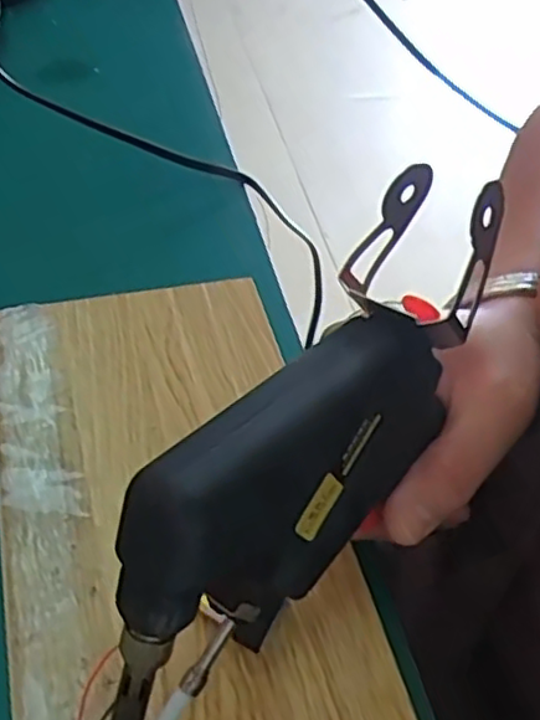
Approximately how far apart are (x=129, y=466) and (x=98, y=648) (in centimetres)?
6.7

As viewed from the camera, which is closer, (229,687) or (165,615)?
(165,615)

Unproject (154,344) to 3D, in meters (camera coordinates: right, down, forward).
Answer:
(-0.049, -0.007, 0.331)

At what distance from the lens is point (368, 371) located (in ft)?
0.70

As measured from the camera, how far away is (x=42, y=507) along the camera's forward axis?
0.28m

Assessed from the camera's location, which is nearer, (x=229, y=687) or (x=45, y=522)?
(x=229, y=687)

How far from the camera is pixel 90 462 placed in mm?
291

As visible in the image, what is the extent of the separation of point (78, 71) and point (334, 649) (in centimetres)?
38.9

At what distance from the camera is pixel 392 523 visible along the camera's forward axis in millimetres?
247

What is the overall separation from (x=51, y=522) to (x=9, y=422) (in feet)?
0.16

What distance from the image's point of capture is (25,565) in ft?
0.86

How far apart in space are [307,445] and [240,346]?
141 millimetres

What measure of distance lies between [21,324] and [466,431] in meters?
0.19

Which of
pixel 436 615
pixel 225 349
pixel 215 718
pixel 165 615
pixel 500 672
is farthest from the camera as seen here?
pixel 225 349

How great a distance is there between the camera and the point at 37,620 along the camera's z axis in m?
0.25

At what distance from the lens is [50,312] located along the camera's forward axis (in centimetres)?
33.7

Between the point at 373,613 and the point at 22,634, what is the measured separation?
114 millimetres

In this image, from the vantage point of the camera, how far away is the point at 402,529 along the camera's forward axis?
24.7 cm

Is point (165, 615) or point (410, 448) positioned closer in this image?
point (165, 615)

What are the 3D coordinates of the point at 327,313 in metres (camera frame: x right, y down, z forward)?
(0.037, -0.031, 0.517)

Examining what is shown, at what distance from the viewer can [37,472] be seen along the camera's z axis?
0.29m

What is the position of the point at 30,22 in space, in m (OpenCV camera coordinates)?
(-0.155, -0.218, 0.498)

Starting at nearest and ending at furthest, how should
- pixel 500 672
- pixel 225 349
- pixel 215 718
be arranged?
1. pixel 215 718
2. pixel 500 672
3. pixel 225 349
